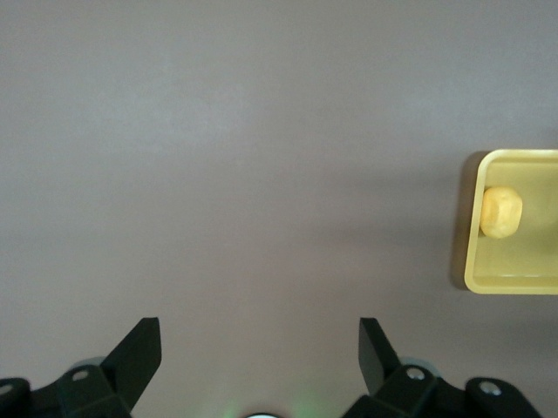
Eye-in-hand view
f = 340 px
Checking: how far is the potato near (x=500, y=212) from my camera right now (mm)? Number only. 548
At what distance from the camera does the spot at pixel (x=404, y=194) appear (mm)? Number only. 580
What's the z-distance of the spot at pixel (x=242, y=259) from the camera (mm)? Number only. 607
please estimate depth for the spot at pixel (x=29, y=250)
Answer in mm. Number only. 612
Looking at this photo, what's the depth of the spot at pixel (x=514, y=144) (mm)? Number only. 561
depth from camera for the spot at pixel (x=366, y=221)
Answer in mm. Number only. 590
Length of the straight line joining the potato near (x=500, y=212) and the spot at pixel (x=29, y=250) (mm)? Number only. 825
